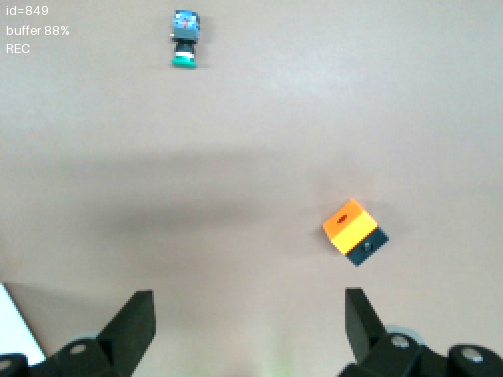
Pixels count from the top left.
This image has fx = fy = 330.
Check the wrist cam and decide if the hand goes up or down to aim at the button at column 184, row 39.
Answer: up
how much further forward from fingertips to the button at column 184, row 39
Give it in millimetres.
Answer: 359 millimeters
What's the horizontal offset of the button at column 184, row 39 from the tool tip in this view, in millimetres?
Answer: 119 millimeters left
